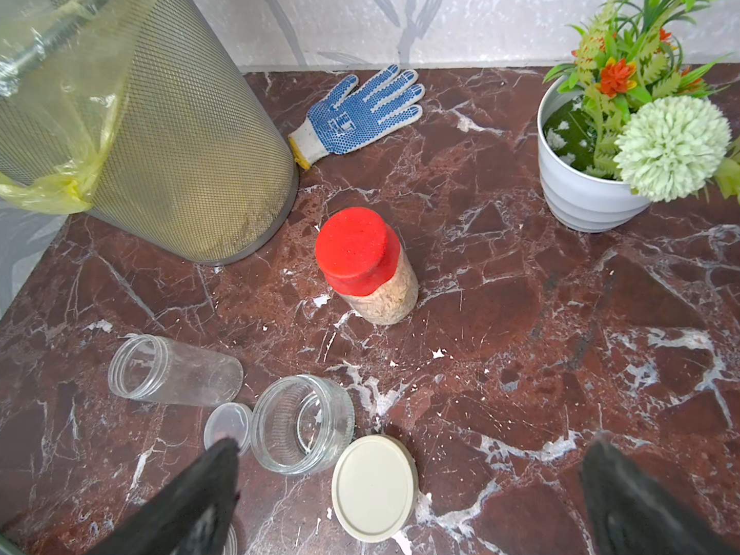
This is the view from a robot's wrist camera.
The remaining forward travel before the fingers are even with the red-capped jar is 7in.
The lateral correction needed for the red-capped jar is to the left.
